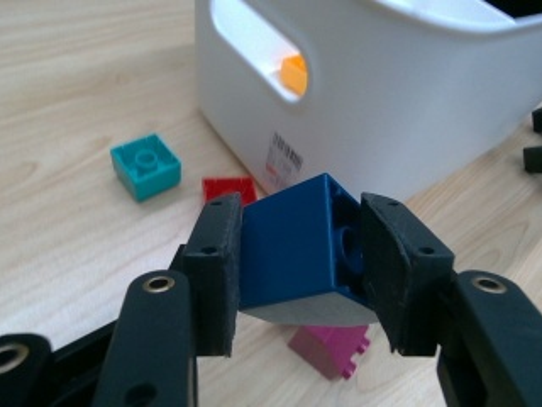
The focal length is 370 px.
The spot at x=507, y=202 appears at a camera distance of 12in.
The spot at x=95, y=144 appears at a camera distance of 10in.
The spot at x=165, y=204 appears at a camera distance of 9in.
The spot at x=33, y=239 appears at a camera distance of 8in.
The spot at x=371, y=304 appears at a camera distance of 3in.
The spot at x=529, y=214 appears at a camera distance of 12in.
